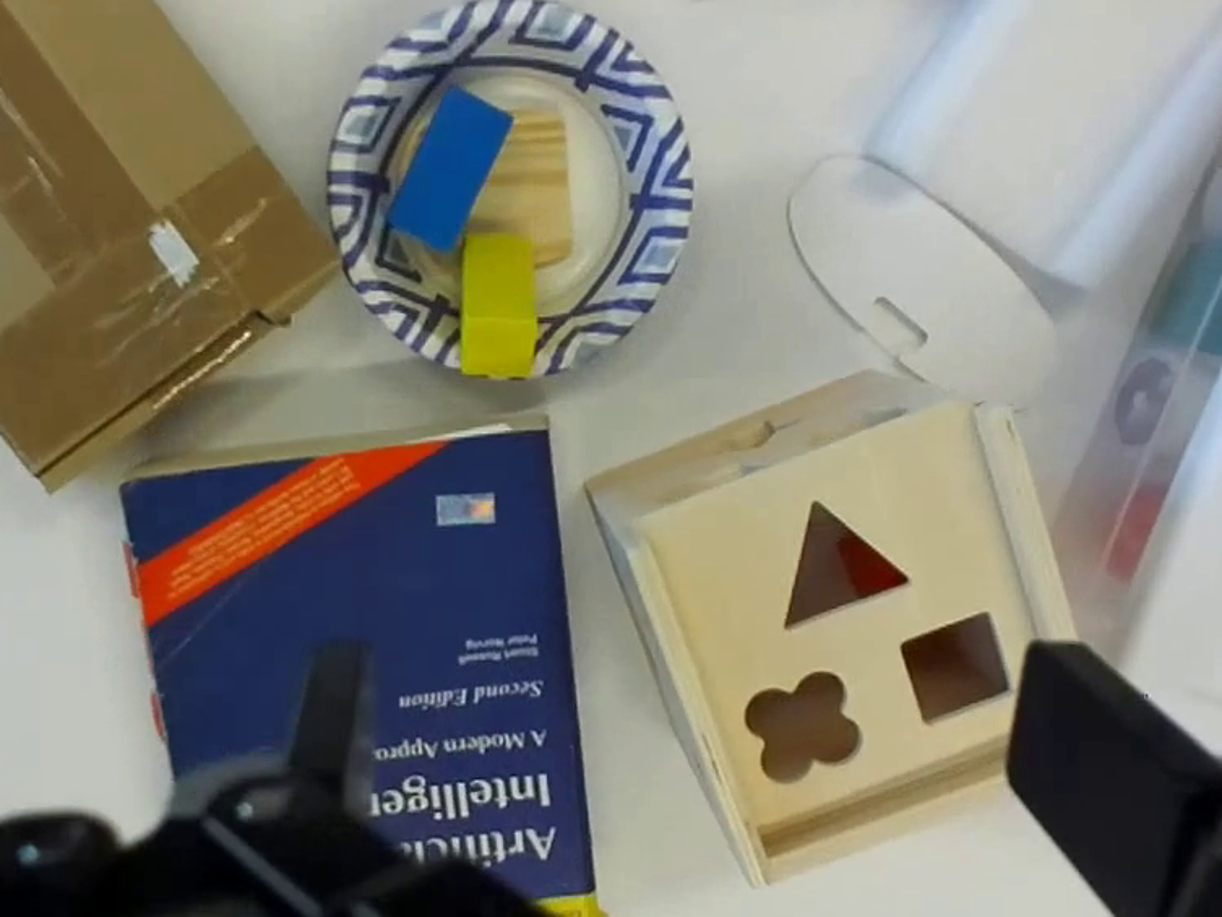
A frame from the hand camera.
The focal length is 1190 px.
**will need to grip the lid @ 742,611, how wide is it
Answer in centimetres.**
about 12.6 centimetres

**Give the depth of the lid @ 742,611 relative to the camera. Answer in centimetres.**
about 42.9 centimetres

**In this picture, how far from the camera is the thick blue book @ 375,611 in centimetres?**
about 51.9 centimetres

